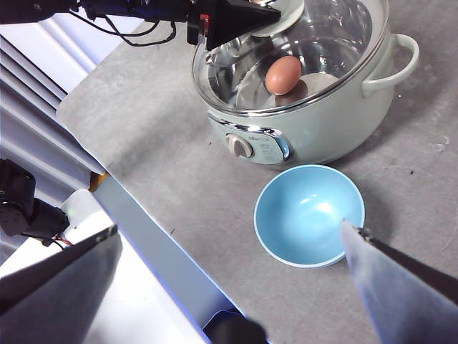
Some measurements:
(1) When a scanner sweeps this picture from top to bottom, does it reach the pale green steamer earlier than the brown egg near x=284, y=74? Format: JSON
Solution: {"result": "no"}
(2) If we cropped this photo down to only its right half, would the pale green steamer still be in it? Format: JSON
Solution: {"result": "yes"}
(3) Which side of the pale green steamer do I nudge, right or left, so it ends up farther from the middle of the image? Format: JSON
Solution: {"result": "left"}
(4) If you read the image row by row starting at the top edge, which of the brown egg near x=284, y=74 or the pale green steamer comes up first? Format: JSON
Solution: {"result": "the brown egg"}
